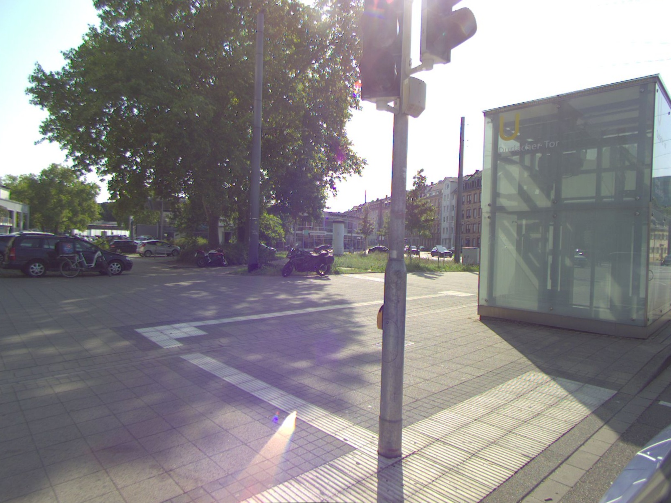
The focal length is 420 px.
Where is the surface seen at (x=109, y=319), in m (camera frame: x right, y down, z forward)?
(-3.99, 1.15, 7.15)

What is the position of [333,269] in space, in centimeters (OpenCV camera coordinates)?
(-12, 74, 1766)

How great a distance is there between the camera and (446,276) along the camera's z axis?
18.7 metres

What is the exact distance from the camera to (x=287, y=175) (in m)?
19.1

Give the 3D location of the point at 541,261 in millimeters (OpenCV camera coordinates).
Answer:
(3882, 184, 8066)

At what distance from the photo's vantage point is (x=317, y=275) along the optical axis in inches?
638

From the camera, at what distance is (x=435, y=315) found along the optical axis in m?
8.84

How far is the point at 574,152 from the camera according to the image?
25.2 ft

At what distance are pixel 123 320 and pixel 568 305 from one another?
314 inches

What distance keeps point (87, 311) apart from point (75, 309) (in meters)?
0.35

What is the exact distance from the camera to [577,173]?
25.1ft

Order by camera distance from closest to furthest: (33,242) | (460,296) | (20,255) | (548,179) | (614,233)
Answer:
(614,233), (548,179), (460,296), (20,255), (33,242)

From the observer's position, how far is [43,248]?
14223mm

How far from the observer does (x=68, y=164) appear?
85.7ft

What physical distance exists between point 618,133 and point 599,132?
0.27 metres

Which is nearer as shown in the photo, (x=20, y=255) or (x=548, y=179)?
(x=548, y=179)

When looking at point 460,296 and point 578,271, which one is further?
point 460,296

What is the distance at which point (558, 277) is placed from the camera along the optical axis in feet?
25.9

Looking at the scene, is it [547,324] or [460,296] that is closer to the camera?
[547,324]

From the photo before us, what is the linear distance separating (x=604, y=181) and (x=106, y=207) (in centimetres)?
3114

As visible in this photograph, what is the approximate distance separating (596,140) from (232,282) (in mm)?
9953

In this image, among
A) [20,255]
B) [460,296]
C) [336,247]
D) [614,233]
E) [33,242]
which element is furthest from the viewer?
[336,247]

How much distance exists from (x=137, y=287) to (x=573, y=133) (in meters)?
10.7
